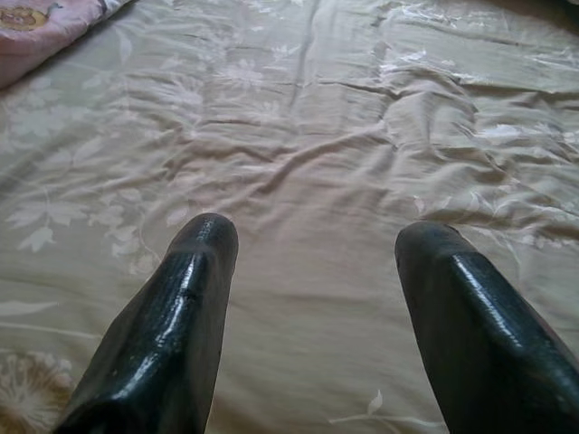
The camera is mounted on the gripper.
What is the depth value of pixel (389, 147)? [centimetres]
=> 51.9 centimetres.
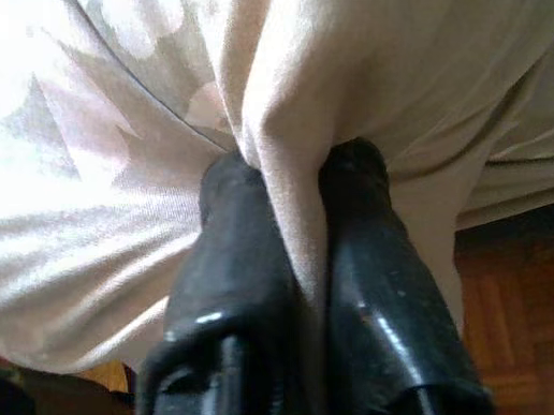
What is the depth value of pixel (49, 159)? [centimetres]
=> 10.5 centimetres.
